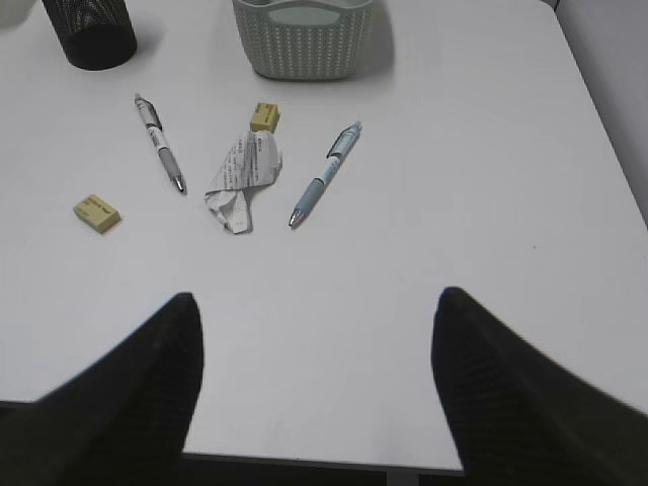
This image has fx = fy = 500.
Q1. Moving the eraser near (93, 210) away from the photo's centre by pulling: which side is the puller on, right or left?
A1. left

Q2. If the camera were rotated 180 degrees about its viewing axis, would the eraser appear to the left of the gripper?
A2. no

